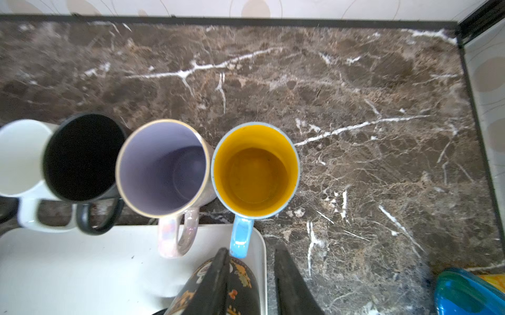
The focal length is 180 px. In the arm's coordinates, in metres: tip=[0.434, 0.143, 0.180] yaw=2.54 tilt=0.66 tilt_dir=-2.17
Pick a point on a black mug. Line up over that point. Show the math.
Black mug: pixel (85, 143)
Spot straight below the gripper: (250, 228)
Gap right in the image ≈ -0.196 m
Gap up in the image ≈ 0.085 m
Image right, in the arm's axes = (cos(yaw), sin(yaw)) = (cos(2.54), sin(2.54)) = (-0.824, 0.566)
Image up, in the arm's axes = (-sin(yaw), cos(yaw)) = (-0.566, -0.824)
Move = gap right · image right + gap up · image up = -0.196 · (-0.824, 0.566) + 0.085 · (-0.566, -0.824) = (0.113, -0.181) m
New position = tip + move = (0.434, 0.143) + (0.113, -0.181) = (0.547, -0.038) m
Distance to move = √(0.113² + (-0.181)²) = 0.213 m
Lined up before moving (within 0.02 m)? 0.213 ≥ 0.02, so no
